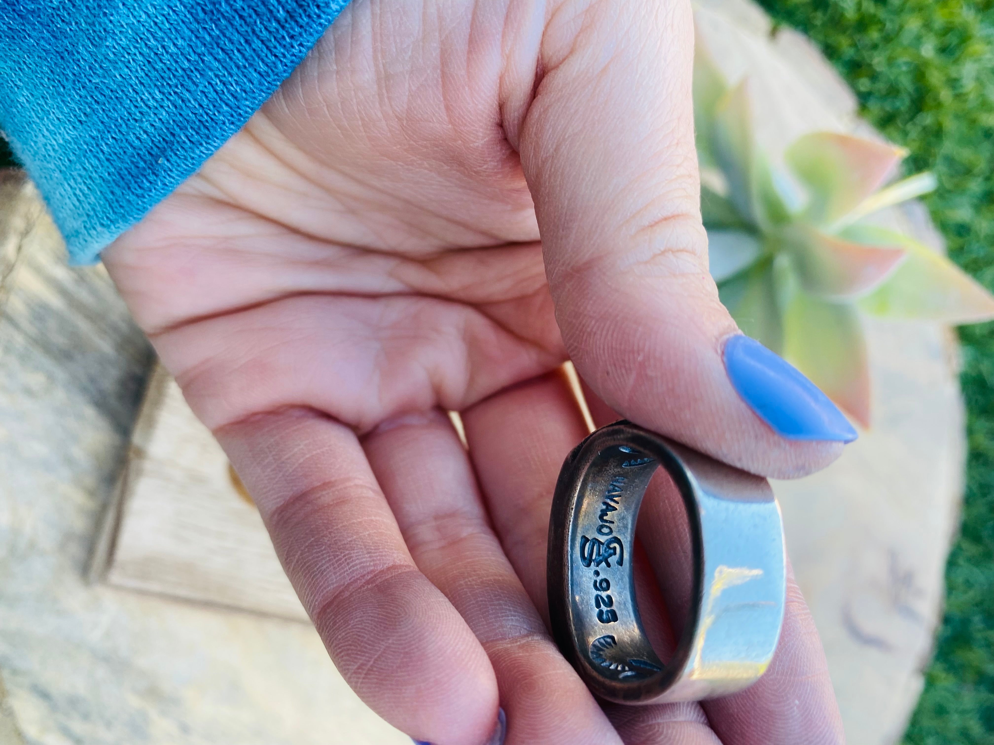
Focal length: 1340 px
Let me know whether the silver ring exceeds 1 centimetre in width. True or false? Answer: true
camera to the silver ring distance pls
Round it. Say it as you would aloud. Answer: twelve centimetres
